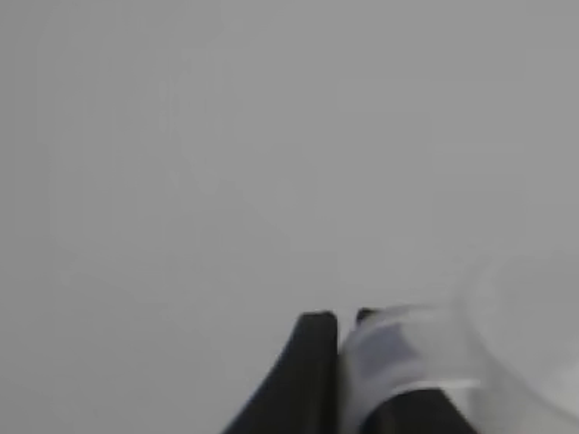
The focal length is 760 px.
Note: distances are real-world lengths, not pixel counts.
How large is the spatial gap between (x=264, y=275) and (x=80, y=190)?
0.105 m

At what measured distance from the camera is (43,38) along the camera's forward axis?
403mm

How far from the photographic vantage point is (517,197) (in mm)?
428

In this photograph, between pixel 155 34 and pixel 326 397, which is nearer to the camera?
pixel 326 397

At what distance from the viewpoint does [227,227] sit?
41.0 centimetres

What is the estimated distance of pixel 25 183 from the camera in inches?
15.73

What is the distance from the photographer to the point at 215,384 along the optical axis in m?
0.415

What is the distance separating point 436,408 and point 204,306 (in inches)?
12.92

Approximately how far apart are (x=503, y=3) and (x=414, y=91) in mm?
73

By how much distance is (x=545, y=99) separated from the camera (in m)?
0.427

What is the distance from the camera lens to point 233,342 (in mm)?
414

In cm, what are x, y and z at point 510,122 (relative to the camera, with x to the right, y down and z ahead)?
(12.6, -5.4, 42.5)

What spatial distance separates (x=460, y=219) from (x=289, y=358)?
33.4 centimetres

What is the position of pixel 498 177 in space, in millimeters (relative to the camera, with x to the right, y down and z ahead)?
(119, -23, 426)

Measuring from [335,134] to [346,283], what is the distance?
0.082m

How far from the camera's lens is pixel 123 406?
0.410m

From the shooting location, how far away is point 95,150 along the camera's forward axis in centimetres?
40.3

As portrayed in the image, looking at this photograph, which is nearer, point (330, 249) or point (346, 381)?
point (346, 381)

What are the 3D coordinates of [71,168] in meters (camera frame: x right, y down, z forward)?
(-0.111, -0.025, 0.402)

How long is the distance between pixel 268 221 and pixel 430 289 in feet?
0.323

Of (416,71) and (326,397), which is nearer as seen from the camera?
(326,397)
